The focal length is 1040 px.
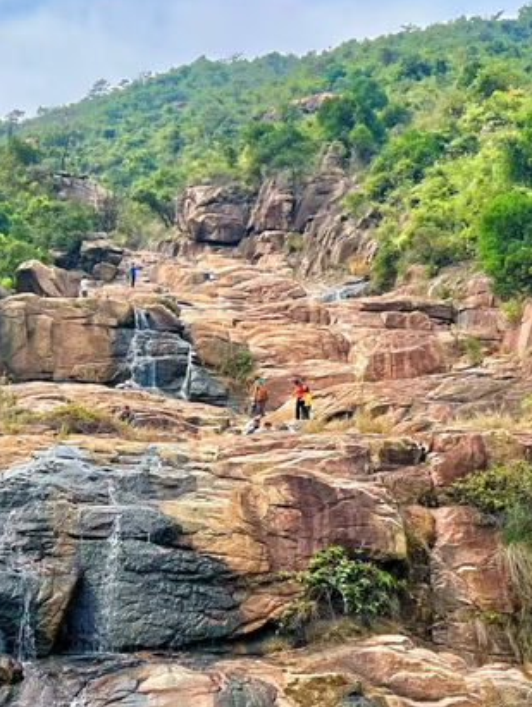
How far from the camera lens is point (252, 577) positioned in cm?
1694

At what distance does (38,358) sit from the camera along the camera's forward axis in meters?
28.4

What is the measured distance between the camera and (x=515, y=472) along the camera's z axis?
60.3 feet

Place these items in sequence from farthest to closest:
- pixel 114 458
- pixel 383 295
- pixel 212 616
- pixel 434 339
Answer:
pixel 383 295, pixel 434 339, pixel 114 458, pixel 212 616

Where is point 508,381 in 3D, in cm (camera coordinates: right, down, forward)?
(637, 73, 2722)

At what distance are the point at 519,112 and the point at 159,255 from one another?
18.9 m

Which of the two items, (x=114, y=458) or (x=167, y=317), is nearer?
(x=114, y=458)

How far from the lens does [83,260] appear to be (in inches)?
1763

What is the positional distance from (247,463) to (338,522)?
2459 millimetres

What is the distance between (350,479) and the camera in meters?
18.6

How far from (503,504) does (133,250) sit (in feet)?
113

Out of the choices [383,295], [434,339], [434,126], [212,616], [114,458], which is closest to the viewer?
[212,616]

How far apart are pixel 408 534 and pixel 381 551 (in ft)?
2.86

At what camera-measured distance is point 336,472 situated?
1881 cm

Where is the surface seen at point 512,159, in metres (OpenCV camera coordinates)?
(9.33, -7.35, 39.68)

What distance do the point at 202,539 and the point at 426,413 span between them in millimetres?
8674

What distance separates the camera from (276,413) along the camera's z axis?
26.6 meters

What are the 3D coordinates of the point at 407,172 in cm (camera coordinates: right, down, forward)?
(650, -830, 4818)

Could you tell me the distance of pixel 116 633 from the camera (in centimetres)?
1608

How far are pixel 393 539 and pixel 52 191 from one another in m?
40.9

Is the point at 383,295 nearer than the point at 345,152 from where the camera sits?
Yes

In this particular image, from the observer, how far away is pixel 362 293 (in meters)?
41.0
